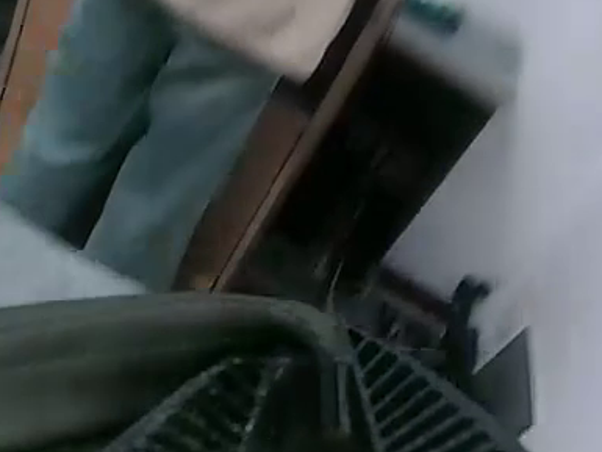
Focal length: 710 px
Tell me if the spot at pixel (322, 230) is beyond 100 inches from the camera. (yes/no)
No.
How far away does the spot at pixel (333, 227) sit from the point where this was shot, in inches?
67.8 inches from the camera.
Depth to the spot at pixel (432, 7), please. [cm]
Close to 147.6 centimetres.
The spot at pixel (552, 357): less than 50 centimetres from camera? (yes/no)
No.
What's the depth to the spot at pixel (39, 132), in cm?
It's roughly 100.6 centimetres from the lens.
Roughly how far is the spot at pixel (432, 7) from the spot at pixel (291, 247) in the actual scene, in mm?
Approximately 614 millimetres.
